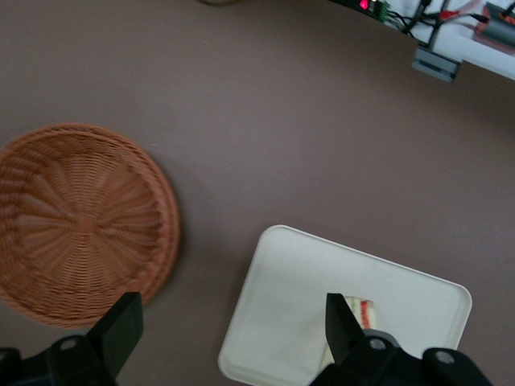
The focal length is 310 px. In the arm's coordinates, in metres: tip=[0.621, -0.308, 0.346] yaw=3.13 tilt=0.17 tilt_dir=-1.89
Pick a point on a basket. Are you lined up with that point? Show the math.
Basket: pixel (90, 227)
Where the gripper would land: (240, 228)
Error right in the picture ≈ -0.233 m
Error up in the picture ≈ 0.006 m
Picture right, in the arm's axes = (cos(yaw), sin(yaw)) = (cos(3.13), sin(3.13)) = (-1.000, 0.012)
Picture up, in the arm's axes = (-sin(yaw), cos(yaw)) = (-0.012, -1.000)
Move = error right × picture right + error up × picture up = -0.233 × (-1.000, 0.012) + 0.006 × (-0.012, -1.000) = (0.233, -0.009) m
Goal = tip + move = (0.621, -0.308) + (0.233, -0.009) = (0.854, -0.317) m
Distance to move = √(0.233² + (-0.009)²) = 0.233 m
Lined up (within 0.02 m)? 0.233 ≥ 0.02, so no
